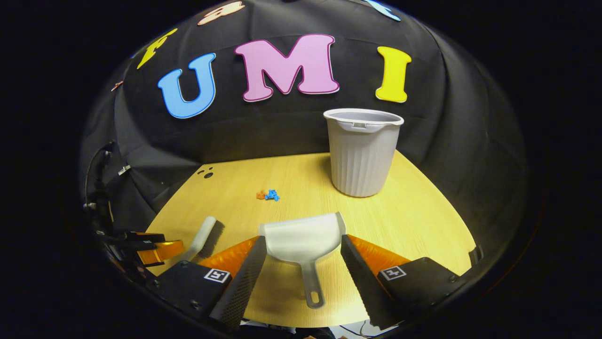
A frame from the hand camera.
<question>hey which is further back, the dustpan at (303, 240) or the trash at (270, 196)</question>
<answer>The trash is further away.</answer>
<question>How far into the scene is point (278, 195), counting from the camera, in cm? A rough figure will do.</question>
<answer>Roughly 47cm from the viewpoint.</answer>
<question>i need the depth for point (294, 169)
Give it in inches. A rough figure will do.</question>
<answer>That's 23in.</answer>
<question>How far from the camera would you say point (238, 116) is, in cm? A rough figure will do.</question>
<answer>Looks like 50cm.</answer>
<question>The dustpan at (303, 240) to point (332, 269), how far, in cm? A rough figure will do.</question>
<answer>Straight line: 11cm.</answer>
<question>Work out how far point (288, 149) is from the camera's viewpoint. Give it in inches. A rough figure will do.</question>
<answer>Depth: 25in.</answer>
